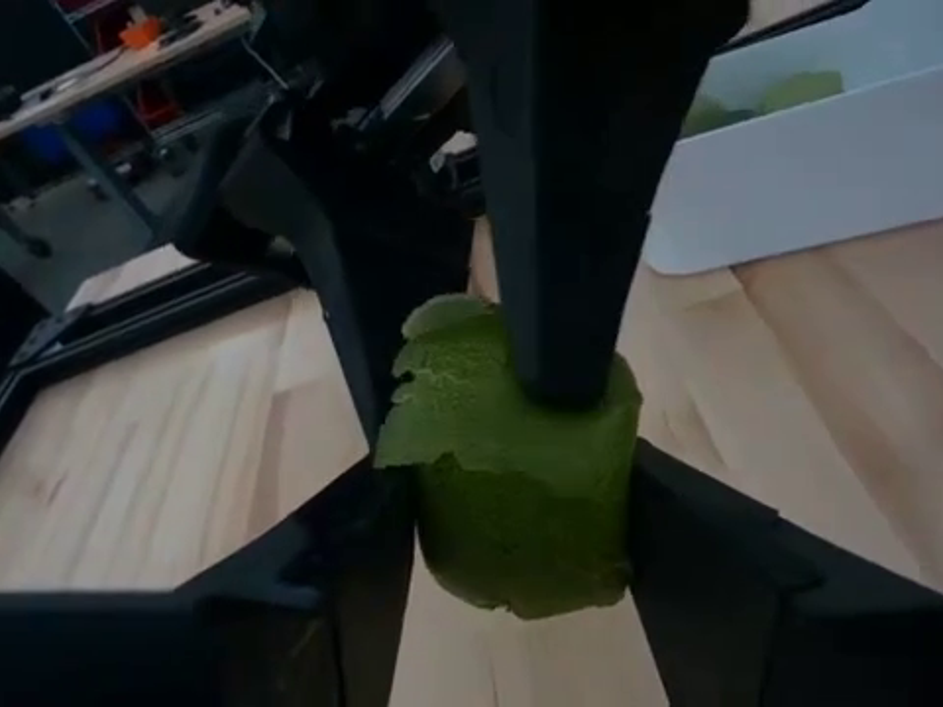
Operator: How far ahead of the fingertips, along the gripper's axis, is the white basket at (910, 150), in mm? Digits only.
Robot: 194
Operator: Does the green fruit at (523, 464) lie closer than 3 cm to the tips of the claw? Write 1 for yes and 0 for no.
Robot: 1
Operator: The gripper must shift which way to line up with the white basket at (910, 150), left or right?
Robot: right
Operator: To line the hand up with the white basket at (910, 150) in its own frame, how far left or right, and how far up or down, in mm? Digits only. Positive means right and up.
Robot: 182, 47
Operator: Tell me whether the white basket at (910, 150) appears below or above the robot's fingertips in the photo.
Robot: above
